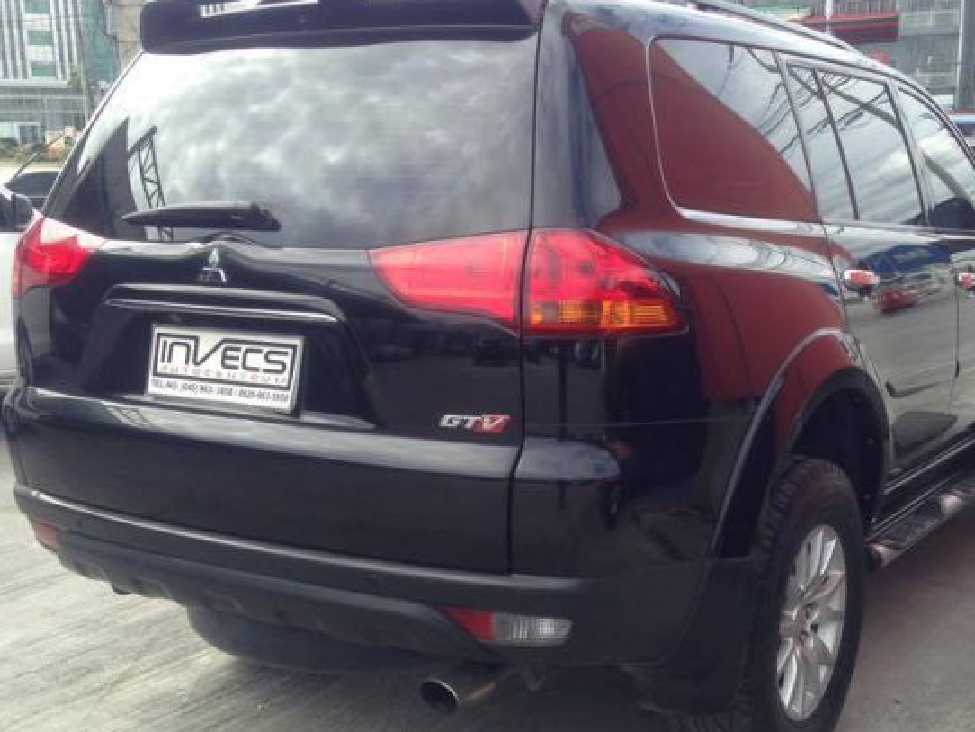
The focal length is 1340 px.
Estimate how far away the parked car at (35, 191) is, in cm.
839.1
